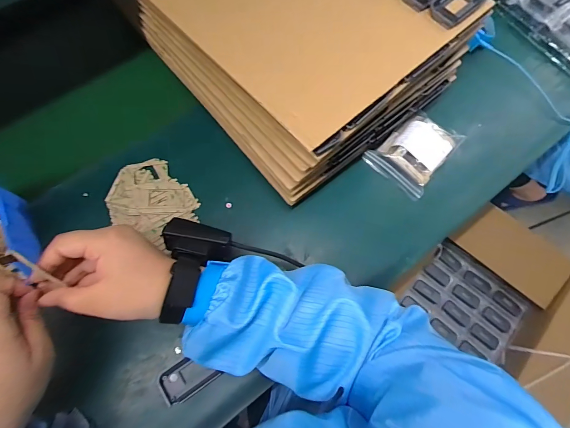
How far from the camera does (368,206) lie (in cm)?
43.8

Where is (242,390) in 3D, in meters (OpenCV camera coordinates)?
(-0.047, 0.197, 0.371)

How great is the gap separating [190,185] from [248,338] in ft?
0.73

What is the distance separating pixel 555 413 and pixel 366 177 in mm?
812

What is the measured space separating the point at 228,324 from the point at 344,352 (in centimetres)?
11.8

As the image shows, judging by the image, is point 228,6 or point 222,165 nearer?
point 228,6

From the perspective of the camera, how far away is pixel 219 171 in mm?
452

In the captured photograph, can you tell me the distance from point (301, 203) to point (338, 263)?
90 mm

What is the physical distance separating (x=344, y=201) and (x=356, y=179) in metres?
0.04

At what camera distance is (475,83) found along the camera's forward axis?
0.49m

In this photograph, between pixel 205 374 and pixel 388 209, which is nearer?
pixel 205 374

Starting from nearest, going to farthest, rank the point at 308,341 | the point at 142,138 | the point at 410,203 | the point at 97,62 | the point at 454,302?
the point at 308,341 → the point at 410,203 → the point at 142,138 → the point at 97,62 → the point at 454,302

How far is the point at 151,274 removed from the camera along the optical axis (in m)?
0.31

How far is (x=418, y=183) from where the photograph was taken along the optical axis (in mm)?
425

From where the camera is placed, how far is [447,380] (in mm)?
244

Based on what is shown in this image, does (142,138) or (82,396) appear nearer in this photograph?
(82,396)

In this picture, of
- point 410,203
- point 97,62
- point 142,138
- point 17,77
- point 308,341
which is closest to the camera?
point 308,341

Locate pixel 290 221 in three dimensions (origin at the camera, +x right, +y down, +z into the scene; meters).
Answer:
(0.007, 0.010, 0.429)

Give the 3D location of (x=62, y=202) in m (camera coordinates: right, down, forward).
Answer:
(-0.296, -0.015, 0.442)

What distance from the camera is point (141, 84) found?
0.55 m

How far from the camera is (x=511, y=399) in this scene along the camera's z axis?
0.788 ft

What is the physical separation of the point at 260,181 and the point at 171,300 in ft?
0.65

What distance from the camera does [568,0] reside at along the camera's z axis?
0.51 metres
